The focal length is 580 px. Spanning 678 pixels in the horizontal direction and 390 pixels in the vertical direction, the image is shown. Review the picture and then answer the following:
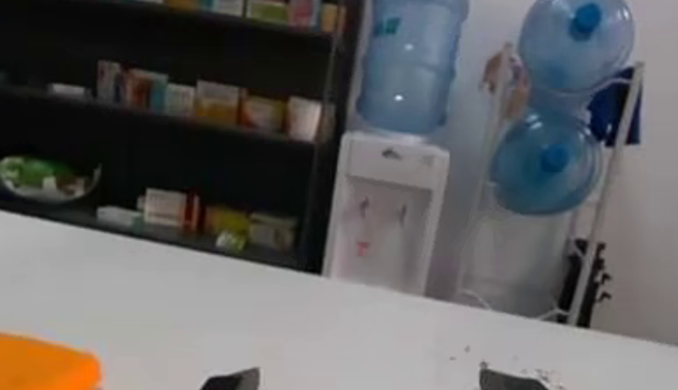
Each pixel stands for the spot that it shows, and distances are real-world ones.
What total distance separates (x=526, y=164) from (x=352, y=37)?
0.69 m

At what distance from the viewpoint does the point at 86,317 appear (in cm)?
50.0

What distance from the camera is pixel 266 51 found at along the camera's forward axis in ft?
6.34

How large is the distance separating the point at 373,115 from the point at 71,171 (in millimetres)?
1139

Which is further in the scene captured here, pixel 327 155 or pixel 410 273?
pixel 327 155

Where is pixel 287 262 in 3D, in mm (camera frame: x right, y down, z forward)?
(-163, 214, 1799)

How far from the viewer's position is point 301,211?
1.99 meters

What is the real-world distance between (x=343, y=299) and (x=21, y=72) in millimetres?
1940

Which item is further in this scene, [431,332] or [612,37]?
[612,37]

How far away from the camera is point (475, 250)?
1.97 metres

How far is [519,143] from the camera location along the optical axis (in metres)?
1.56

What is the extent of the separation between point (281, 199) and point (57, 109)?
87.3 cm

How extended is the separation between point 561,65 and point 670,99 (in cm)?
58.9

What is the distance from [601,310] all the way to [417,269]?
0.76m

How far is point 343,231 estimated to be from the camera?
5.362 feet

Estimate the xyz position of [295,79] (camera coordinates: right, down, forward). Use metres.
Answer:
(-0.142, -0.374, 1.933)

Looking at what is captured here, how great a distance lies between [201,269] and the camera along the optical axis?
0.65 meters

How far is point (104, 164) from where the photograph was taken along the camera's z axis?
6.861 ft

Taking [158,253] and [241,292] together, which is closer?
[241,292]

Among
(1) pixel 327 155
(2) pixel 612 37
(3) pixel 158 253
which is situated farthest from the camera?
(1) pixel 327 155

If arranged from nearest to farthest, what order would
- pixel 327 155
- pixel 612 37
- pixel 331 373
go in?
pixel 331 373 < pixel 612 37 < pixel 327 155

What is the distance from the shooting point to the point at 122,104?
1.85 metres

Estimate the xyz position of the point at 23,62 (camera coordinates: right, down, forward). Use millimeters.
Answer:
(-1122, -467, 2091)
